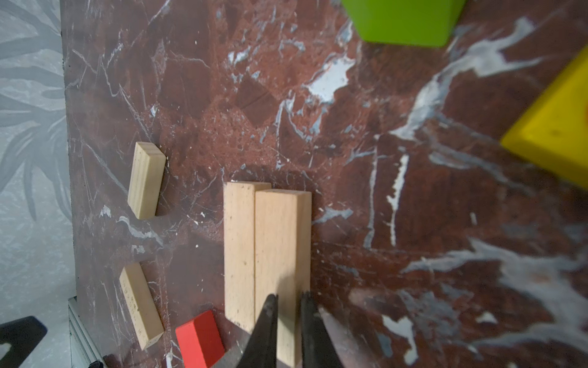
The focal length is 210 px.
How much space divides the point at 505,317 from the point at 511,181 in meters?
0.04

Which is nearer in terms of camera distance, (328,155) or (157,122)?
(328,155)

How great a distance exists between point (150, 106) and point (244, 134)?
130 millimetres

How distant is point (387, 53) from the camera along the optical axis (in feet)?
0.26

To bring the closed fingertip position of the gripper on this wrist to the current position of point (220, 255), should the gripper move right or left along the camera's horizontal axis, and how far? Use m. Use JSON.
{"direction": "left", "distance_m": 0.045}

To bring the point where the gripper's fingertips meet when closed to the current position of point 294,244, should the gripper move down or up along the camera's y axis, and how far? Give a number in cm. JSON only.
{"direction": "up", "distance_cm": 2.6}

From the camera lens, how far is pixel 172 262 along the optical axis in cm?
18.7

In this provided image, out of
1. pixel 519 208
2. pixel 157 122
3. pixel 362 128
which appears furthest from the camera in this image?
pixel 157 122

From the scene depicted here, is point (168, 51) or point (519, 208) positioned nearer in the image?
point (519, 208)

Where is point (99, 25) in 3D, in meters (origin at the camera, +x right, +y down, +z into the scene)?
(-0.238, -0.192, 0.265)

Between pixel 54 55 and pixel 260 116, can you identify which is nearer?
pixel 260 116

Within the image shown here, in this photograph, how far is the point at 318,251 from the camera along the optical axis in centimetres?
10.1

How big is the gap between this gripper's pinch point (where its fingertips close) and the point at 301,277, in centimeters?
1.3

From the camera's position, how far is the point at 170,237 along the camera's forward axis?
0.19 metres

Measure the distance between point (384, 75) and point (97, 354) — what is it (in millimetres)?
551

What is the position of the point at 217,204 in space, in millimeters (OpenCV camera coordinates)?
(-48, 13, 144)

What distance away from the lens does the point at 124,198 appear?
24.7 centimetres

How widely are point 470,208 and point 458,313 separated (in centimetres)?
3.4

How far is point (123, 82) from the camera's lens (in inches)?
9.05

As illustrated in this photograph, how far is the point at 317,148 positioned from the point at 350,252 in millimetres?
47

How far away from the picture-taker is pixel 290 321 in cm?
9.5

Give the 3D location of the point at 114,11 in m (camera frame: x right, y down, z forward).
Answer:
(-0.193, -0.184, 0.234)

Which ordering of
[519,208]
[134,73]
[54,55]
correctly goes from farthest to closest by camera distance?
[54,55], [134,73], [519,208]

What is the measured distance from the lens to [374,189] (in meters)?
0.09

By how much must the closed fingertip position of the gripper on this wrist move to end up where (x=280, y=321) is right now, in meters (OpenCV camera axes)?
(-0.002, 0.009, 0.003)

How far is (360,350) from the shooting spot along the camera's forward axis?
9.1 cm

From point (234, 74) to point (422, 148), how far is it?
0.362 feet
